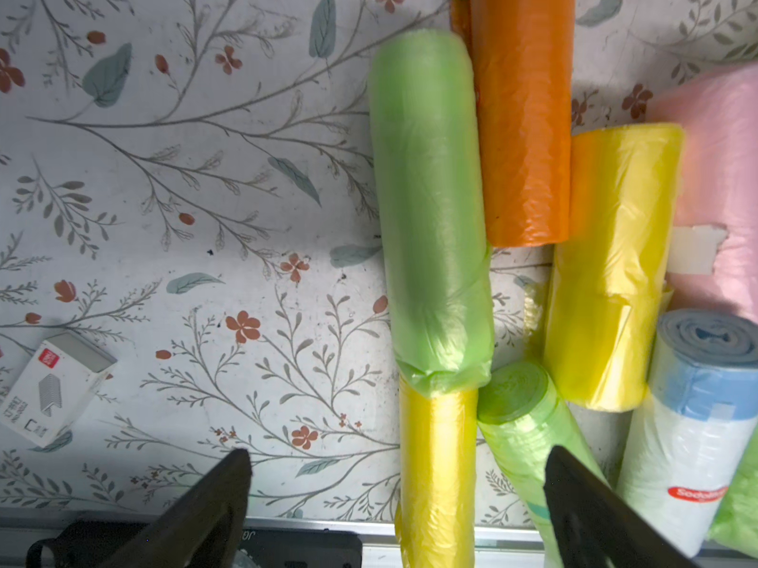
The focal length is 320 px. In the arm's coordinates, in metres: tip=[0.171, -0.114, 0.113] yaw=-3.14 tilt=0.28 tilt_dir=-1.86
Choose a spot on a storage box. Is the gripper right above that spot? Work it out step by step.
Storage box: pixel (52, 391)
Going straight down, the gripper lands at: (381, 336)
Offset right in the picture ≈ -0.179 m
Offset up in the picture ≈ -0.019 m
Picture right, in the arm's axes = (cos(yaw), sin(yaw)) = (cos(-3.14), sin(-3.14)) = (-1.000, -0.002)
Picture up, in the arm's axes = (-sin(yaw), cos(yaw)) = (0.002, -1.000)
Move = offset right × picture right + offset up × picture up = -0.179 × (-1.000, -0.002) + (-0.019) × (0.002, -1.000) = (0.179, 0.019) m
New position = tip + move = (0.171, -0.114) + (0.179, 0.019) = (0.350, -0.095) m
Length of the move = √(0.179² + 0.019²) = 0.180 m
Lined up (within 0.02 m)? 0.180 ≥ 0.02, so no
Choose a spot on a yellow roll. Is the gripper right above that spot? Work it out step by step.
Yellow roll: pixel (605, 297)
Going straight down, the gripper lands at: (381, 336)
Offset right in the picture ≈ 0.104 m
Offset up in the picture ≈ 0.032 m
Picture right, in the arm's axes = (cos(yaw), sin(yaw)) = (cos(-3.14), sin(-3.14)) = (-1.000, -0.002)
Picture up, in the arm's axes = (-sin(yaw), cos(yaw)) = (0.002, -1.000)
Move = offset right × picture right + offset up × picture up = 0.104 × (-1.000, -0.002) + 0.032 × (0.002, -1.000) = (-0.104, -0.032) m
New position = tip + move = (0.171, -0.114) + (-0.104, -0.032) = (0.067, -0.146) m
Length of the move = √((-0.104)² + (-0.032)²) = 0.109 m
Lined up (within 0.02 m)? 0.109 ≥ 0.02, so no
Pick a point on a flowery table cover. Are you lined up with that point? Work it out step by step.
Flowery table cover: pixel (157, 128)
Going straight down, the gripper lands at: (381, 336)
Offset right in the picture ≈ -0.114 m
Offset up in the picture ≈ 0.109 m
Picture right, in the arm's axes = (cos(yaw), sin(yaw)) = (cos(-3.14), sin(-3.14)) = (-1.000, -0.002)
Picture up, in the arm's axes = (-sin(yaw), cos(yaw)) = (0.002, -1.000)
Move = offset right × picture right + offset up × picture up = -0.114 × (-1.000, -0.002) + 0.109 × (0.002, -1.000) = (0.114, -0.109) m
New position = tip + move = (0.171, -0.114) + (0.114, -0.109) = (0.285, -0.223) m
Length of the move = √(0.114² + (-0.109)²) = 0.158 m
Lined up (within 0.02 m)? 0.158 ≥ 0.02, so no
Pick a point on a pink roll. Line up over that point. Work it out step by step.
Pink roll: pixel (732, 107)
Going straight down, the gripper lands at: (381, 336)
Offset right in the picture ≈ 0.149 m
Offset up in the picture ≈ 0.110 m
Picture right, in the arm's axes = (cos(yaw), sin(yaw)) = (cos(-3.14), sin(-3.14)) = (-1.000, -0.002)
Picture up, in the arm's axes = (-sin(yaw), cos(yaw)) = (0.002, -1.000)
Move = offset right × picture right + offset up × picture up = 0.149 × (-1.000, -0.002) + 0.110 × (0.002, -1.000) = (-0.149, -0.110) m
New position = tip + move = (0.171, -0.114) + (-0.149, -0.110) = (0.022, -0.224) m
Length of the move = √((-0.149)² + (-0.110)²) = 0.185 m
Already lined up (within 0.02 m)? 0.185 ≥ 0.02, so no
